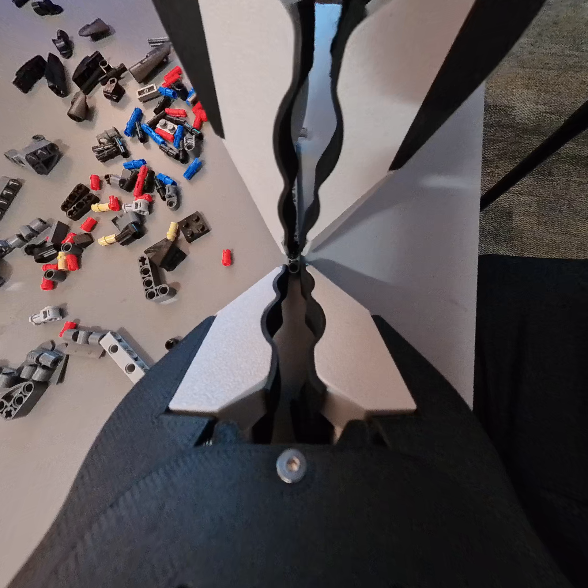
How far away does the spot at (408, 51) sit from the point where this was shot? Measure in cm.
6.1 centimetres
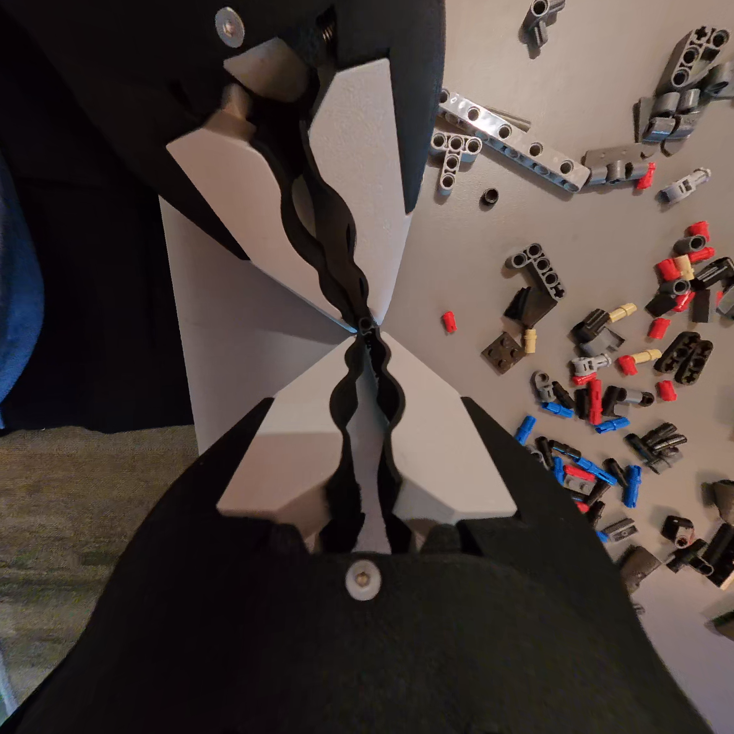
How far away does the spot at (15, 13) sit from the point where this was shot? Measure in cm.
6.4 centimetres
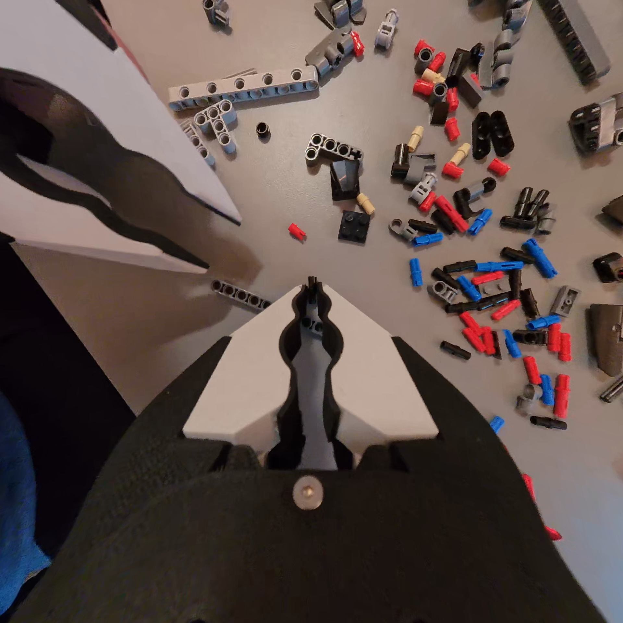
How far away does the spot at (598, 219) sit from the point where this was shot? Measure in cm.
14.3 centimetres
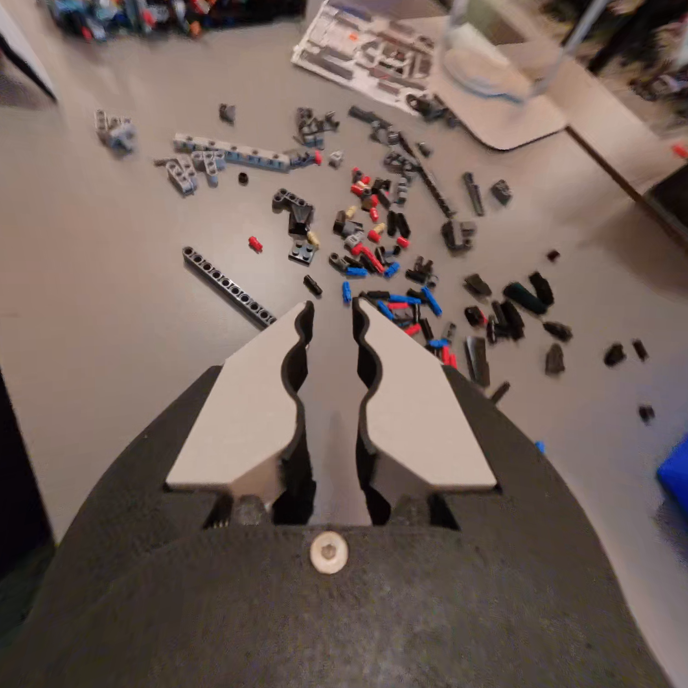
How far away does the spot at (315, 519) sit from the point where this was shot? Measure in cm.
17.1 centimetres
